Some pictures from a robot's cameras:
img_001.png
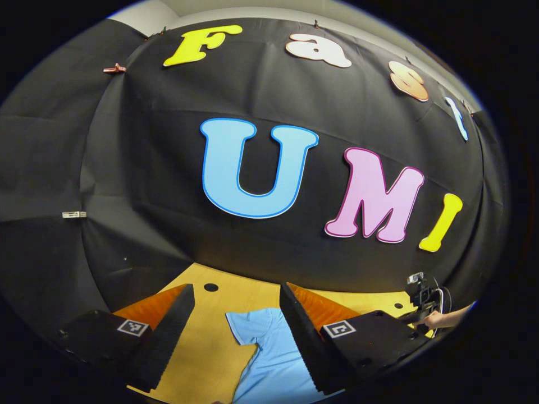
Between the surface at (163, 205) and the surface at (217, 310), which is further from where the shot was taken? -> the surface at (163, 205)
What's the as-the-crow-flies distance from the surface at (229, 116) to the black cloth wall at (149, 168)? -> 13.1 inches
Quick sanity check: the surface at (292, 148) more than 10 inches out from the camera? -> yep
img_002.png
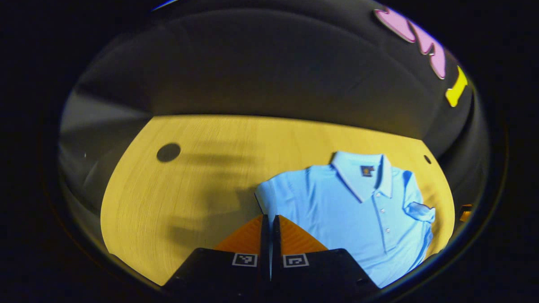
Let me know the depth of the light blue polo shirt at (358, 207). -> 7.4 inches
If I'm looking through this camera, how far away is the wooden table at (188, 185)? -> 7.8 inches
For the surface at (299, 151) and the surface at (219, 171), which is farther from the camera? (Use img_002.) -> the surface at (299, 151)
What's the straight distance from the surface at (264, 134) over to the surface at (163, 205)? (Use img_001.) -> 16.8 inches
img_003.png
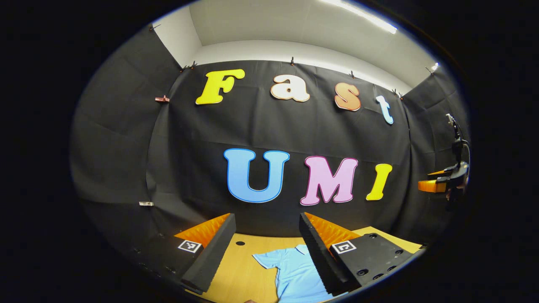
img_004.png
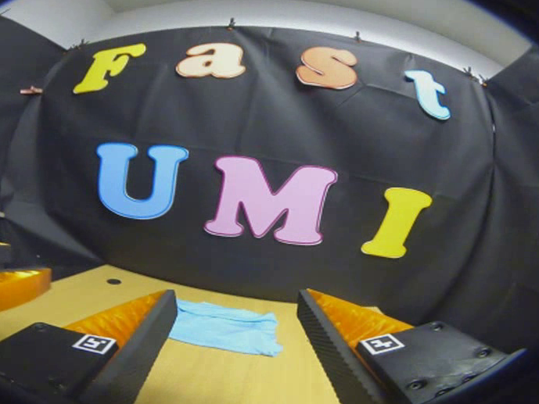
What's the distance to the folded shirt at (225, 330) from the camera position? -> 21.8 inches
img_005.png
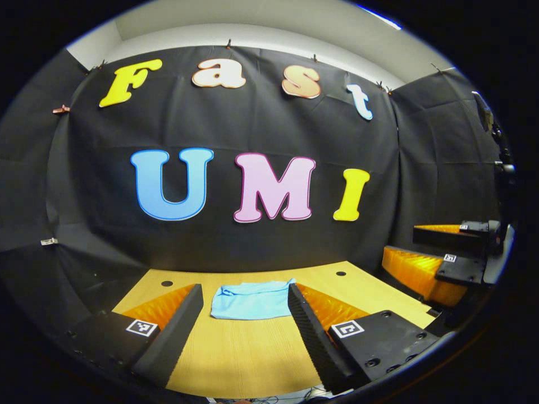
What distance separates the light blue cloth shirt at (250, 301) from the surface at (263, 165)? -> 23.4 inches
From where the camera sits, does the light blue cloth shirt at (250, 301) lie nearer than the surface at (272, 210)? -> yep
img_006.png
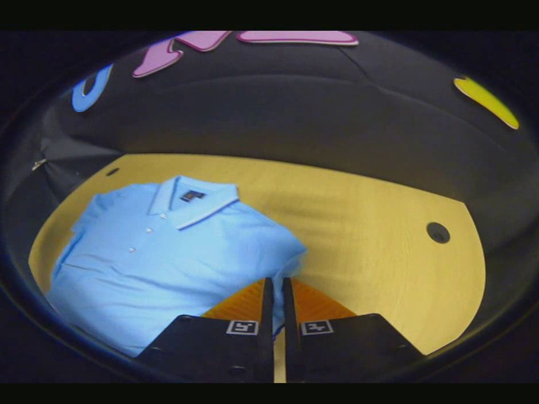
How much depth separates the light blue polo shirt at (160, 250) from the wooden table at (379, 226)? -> 1.6 inches
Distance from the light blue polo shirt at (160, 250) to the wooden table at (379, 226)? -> 14.0 inches
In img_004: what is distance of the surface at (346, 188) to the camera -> 31.6 inches
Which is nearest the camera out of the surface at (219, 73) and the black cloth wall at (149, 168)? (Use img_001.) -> the surface at (219, 73)
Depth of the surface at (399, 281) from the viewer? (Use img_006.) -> 6.8 inches
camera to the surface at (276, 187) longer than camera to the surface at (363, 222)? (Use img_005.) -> nope
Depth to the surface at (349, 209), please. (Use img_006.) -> 11.0 inches
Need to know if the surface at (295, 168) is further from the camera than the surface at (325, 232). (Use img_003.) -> yep
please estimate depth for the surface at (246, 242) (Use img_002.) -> 3.4 inches
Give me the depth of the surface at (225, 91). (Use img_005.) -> 24.1 inches
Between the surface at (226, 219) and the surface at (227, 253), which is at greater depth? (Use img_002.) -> the surface at (226, 219)
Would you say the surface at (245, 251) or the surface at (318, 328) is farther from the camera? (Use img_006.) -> the surface at (245, 251)
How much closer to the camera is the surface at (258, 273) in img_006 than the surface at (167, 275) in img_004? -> 26.3 inches
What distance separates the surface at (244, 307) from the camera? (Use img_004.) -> 29.7 inches
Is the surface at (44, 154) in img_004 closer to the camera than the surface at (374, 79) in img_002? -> nope
